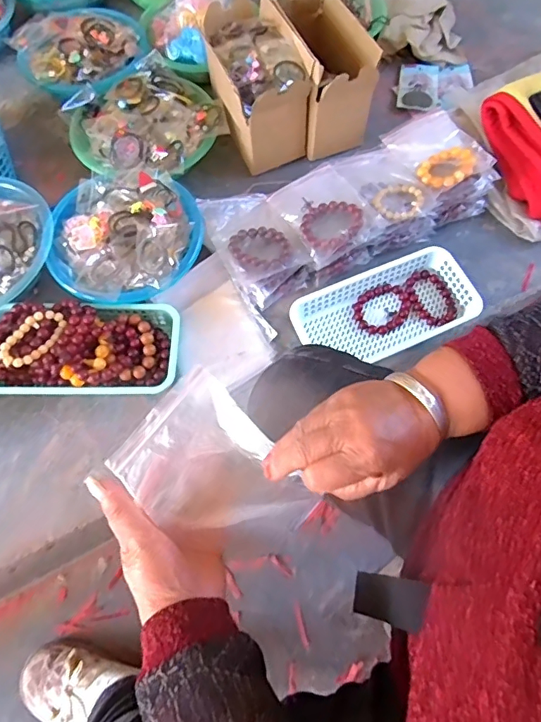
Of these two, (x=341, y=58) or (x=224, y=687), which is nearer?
(x=224, y=687)

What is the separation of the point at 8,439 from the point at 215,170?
540 mm

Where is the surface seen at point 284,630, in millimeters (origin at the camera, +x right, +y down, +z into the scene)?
(22, 392, 768)

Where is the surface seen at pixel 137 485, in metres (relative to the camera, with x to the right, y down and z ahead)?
(-0.114, 0.104, 0.440)

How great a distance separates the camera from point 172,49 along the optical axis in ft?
2.82

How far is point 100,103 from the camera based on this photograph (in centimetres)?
80.7

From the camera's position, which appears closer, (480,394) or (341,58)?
(480,394)

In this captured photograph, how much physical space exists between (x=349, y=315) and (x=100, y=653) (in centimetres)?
60.1

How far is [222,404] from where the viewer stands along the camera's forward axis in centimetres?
44.0

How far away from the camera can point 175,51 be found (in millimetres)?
858

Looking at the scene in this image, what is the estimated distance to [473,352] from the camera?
375 mm

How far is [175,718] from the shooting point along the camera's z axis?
32.2 centimetres

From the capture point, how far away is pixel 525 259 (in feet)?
2.55

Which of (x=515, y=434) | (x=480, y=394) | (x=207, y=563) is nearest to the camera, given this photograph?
(x=515, y=434)

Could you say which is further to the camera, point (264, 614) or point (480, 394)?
point (264, 614)

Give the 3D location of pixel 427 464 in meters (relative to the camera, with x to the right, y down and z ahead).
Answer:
(0.141, 0.091, 0.446)

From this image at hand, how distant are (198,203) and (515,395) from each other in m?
0.54

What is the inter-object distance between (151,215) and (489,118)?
1.887 feet

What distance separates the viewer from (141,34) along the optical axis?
86.2 cm

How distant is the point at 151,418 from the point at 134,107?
1.943 ft

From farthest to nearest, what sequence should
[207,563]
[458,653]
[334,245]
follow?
[334,245] > [207,563] > [458,653]

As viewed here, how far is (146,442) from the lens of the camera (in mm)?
449

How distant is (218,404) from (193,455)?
0.05m
